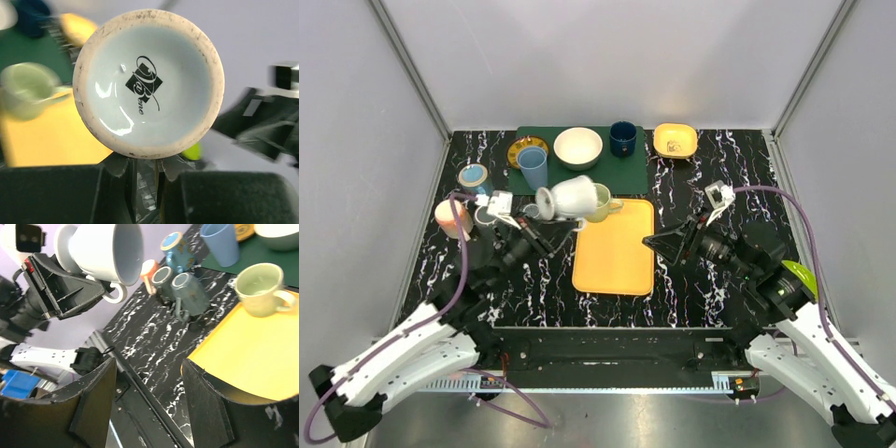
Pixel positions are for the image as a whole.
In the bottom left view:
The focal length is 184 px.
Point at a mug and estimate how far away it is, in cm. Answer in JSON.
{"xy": [105, 252], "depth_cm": 20.4}
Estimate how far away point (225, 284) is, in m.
0.533
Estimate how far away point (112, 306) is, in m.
0.825
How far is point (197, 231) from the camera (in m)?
0.759
